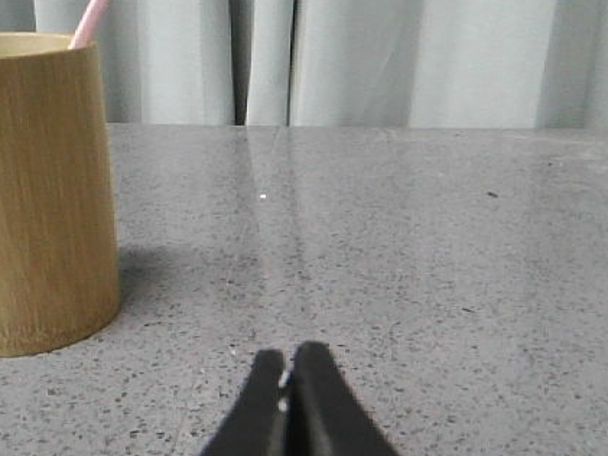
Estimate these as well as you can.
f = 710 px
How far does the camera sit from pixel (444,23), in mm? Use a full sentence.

The estimated depth of pixel (444,23) from the camera is 676 millimeters.

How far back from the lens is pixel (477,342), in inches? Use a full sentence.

Seen from the camera, pixel (477,342) lies at a depth of 12.6 inches.

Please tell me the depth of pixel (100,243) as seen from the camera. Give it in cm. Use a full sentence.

The distance between the lens and pixel (100,243) is 31.5 centimeters.

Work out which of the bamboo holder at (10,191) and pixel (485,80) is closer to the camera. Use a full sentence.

Of the bamboo holder at (10,191) and pixel (485,80), the lower depth value goes to the bamboo holder at (10,191).

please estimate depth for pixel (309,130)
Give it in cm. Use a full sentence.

Pixel (309,130) has a depth from the camera of 66.5 centimeters.

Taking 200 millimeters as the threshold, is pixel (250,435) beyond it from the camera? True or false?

false

